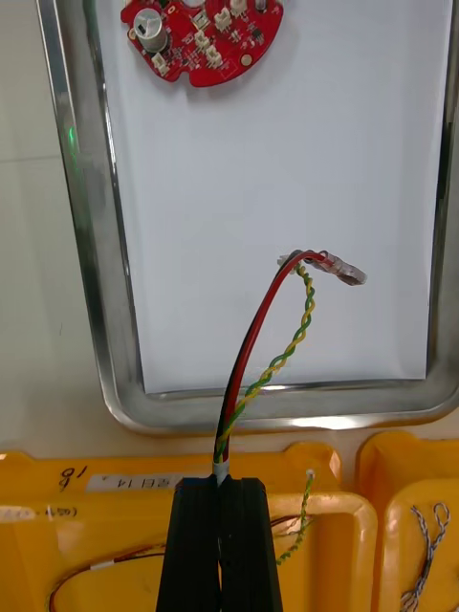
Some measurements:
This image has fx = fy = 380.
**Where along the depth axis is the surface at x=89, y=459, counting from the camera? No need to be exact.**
31 centimeters

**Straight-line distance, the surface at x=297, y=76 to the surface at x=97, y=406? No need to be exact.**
27 centimeters

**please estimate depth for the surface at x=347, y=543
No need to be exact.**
26 centimeters

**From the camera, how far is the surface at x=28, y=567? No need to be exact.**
34 centimeters

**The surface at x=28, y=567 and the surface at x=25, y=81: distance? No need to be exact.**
39 centimeters

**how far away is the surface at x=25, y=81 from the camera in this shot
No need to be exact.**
24 centimeters

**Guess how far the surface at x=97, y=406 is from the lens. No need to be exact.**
30 centimeters

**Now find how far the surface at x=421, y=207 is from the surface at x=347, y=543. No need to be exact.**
23 centimeters

